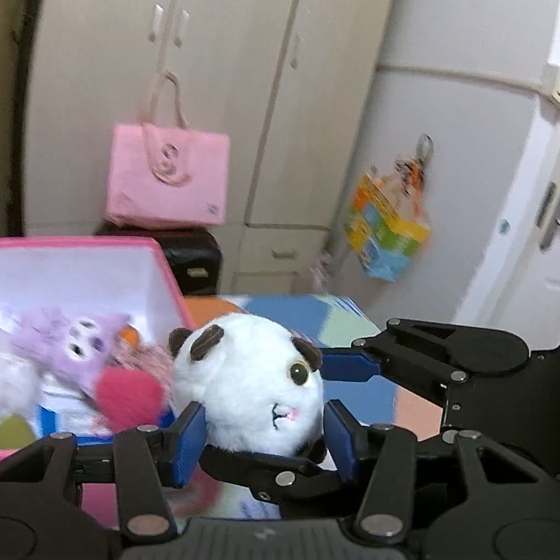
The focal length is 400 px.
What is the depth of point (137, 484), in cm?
7.3
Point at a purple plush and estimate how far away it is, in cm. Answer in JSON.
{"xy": [75, 350], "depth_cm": 34.1}
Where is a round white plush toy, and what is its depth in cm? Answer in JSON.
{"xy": [256, 378], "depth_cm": 15.6}
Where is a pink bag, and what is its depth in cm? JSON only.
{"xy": [167, 174], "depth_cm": 97.9}
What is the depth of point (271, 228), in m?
1.357
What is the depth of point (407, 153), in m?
1.077
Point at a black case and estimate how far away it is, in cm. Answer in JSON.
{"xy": [193, 256], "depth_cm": 103.2}
